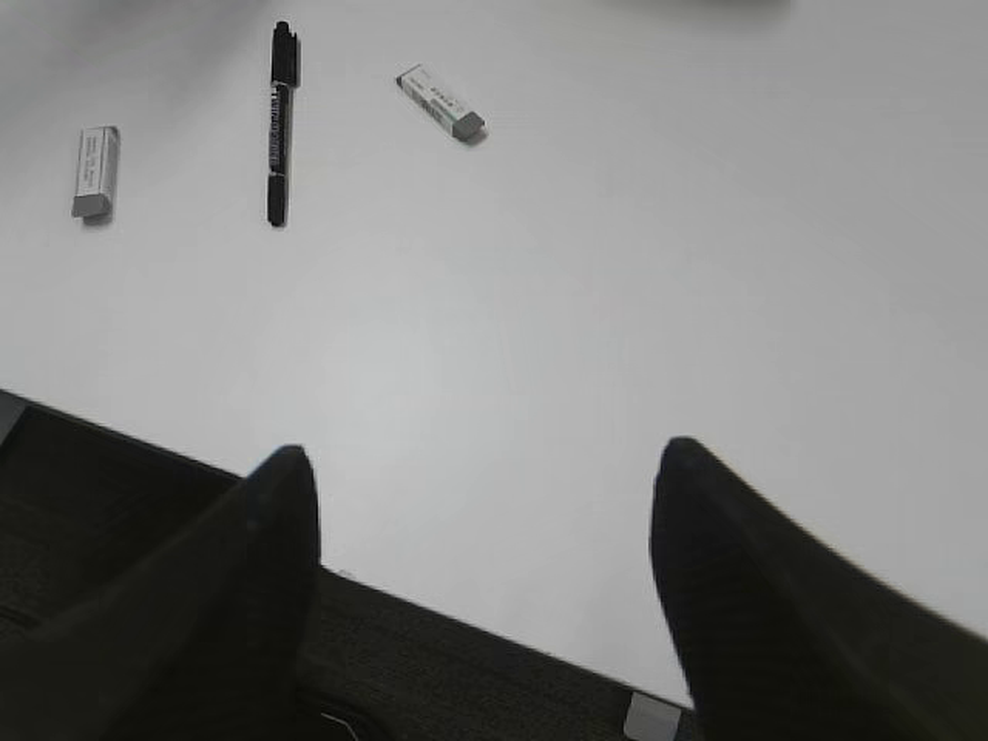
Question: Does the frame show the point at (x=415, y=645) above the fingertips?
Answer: no

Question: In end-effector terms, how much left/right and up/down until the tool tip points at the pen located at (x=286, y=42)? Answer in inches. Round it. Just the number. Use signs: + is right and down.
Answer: (-4, -2)

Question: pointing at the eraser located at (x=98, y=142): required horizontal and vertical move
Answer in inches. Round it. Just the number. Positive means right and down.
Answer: (-8, 0)

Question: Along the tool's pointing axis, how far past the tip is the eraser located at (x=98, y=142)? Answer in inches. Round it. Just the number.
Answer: 13

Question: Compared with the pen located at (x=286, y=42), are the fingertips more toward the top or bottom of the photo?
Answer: bottom

